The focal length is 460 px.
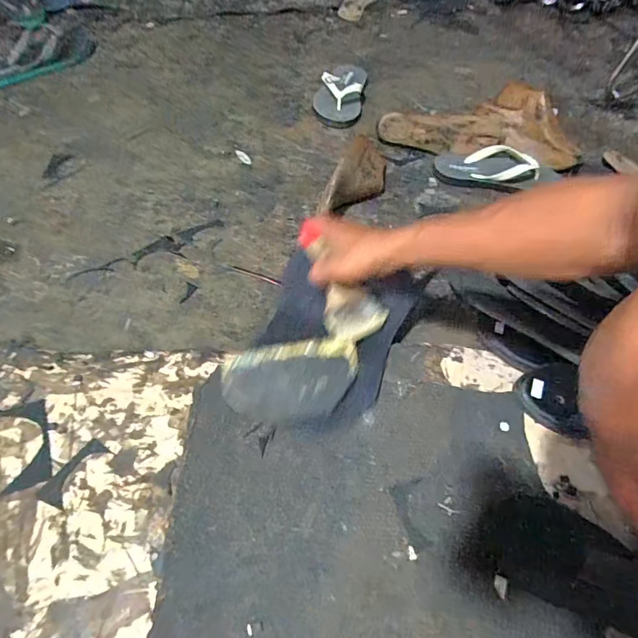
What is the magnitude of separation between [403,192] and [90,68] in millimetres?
790

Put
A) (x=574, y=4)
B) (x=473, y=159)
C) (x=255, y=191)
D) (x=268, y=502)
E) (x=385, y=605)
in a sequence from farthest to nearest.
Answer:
1. (x=574, y=4)
2. (x=473, y=159)
3. (x=255, y=191)
4. (x=268, y=502)
5. (x=385, y=605)

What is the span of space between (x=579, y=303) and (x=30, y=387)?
70.7 cm

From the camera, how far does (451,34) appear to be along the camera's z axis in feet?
4.232

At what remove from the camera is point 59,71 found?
40.84 inches

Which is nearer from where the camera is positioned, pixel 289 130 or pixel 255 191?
pixel 255 191

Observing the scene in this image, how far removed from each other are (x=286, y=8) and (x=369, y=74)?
0.393 metres

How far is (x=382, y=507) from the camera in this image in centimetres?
50.5

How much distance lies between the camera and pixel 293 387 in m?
0.560

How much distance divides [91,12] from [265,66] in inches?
21.07

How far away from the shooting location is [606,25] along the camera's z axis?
1.339 metres

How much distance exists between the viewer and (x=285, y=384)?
56.1 centimetres

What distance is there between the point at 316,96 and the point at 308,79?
4.48 inches

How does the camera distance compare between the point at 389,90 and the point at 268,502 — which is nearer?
the point at 268,502

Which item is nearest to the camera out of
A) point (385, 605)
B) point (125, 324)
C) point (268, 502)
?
point (385, 605)

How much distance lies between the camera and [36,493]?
489 millimetres

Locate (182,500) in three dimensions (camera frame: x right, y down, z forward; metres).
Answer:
(-0.147, 0.195, 0.492)

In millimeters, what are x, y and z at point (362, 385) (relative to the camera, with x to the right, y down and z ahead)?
(54, 83, 568)

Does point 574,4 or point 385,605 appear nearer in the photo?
point 385,605

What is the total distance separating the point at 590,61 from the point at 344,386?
1.289m

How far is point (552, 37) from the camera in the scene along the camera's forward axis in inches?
51.71

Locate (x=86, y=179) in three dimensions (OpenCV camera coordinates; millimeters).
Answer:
(-406, -244, 797)

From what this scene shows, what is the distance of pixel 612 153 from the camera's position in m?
0.946
